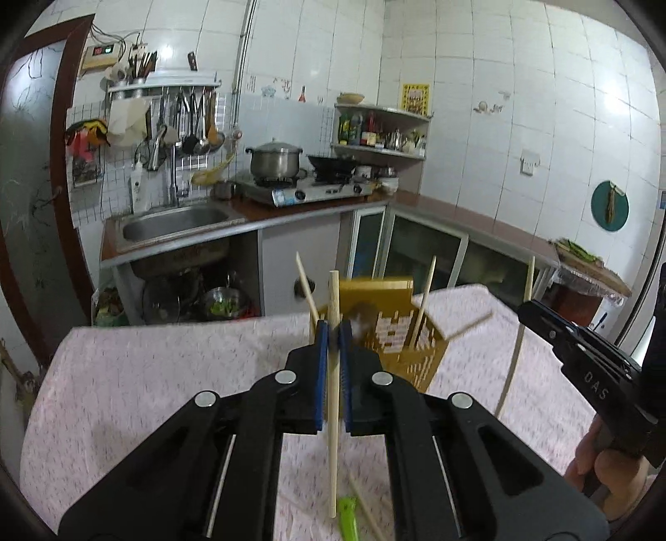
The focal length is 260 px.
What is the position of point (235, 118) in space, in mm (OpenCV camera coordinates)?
(-538, -810, 1182)

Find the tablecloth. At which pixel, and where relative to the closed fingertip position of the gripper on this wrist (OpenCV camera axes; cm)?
(167, 375), offset (-25.2, 13.2, 17.5)

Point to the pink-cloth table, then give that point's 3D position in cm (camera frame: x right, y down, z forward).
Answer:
(146,375), at (-28.9, 17.0, 29.4)

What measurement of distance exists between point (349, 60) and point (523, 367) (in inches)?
86.12

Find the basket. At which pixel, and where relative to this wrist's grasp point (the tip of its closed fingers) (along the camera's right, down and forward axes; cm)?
(400, 341), offset (9.5, 7.3, 21.2)

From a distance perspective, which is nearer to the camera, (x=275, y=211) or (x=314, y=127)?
(x=275, y=211)

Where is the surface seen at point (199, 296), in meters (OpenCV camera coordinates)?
(-0.662, 0.151, 1.148)

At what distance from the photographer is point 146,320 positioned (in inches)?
43.74

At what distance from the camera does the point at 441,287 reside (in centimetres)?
147.1

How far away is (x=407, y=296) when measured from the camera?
12.31 inches

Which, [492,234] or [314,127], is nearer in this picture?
[492,234]

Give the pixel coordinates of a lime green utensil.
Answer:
(348, 516)

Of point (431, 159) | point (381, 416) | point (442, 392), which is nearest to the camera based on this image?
point (381, 416)

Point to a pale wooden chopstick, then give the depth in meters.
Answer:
(333, 375), 0.118 meters

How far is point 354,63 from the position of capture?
1.605 m

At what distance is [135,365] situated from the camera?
0.992 feet

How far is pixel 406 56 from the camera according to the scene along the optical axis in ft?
5.258

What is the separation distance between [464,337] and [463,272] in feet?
3.479

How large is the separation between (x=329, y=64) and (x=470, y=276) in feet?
5.758

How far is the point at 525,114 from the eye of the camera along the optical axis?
3.861 feet

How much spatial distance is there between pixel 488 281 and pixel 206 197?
1.651 meters

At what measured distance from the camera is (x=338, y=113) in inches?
68.04
